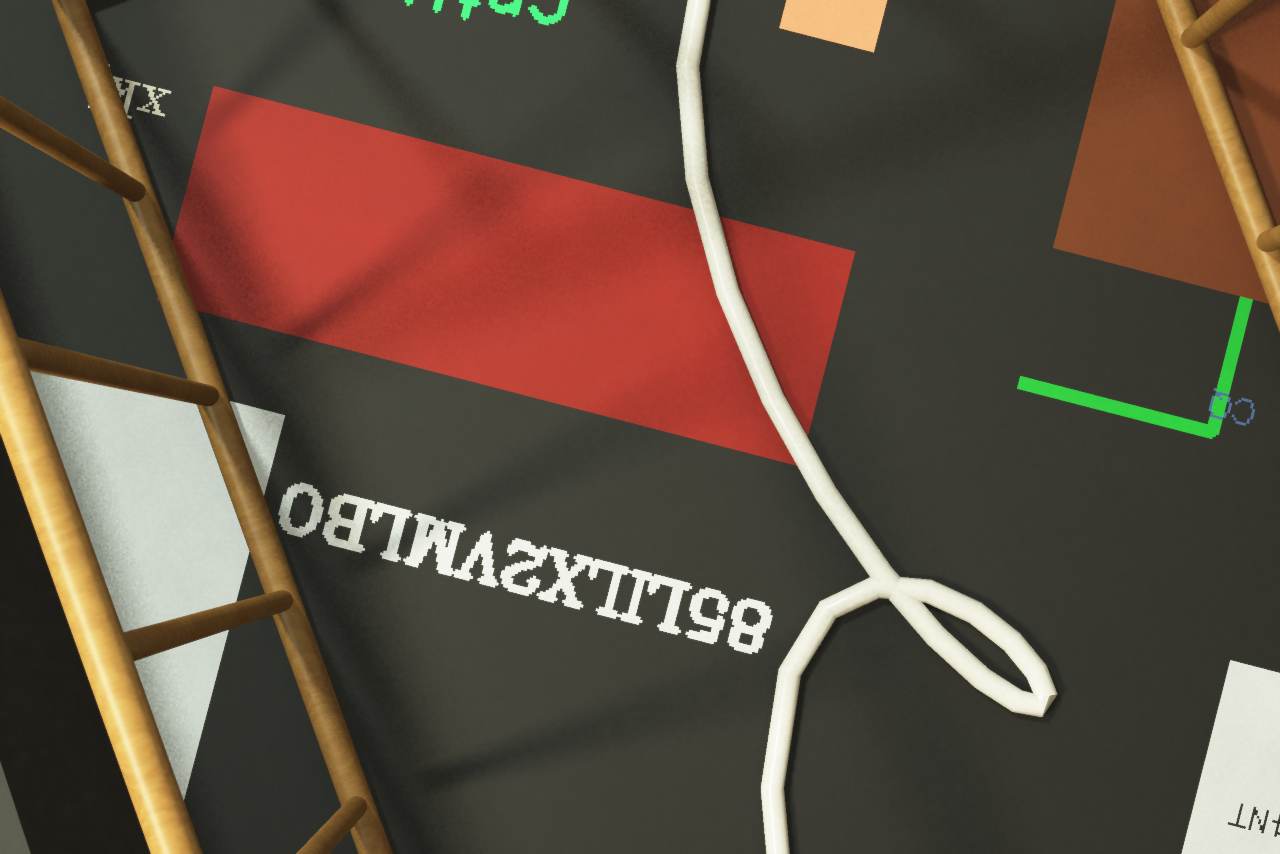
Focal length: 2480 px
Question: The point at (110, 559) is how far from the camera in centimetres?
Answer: 56.6

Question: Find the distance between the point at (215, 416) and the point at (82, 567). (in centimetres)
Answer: 18.9

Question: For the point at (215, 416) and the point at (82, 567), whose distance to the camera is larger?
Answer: point at (215, 416)

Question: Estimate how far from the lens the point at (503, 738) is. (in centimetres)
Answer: 56.5

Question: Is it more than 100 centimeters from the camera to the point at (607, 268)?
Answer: No.

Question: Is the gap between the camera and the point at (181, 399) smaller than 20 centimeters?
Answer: No.

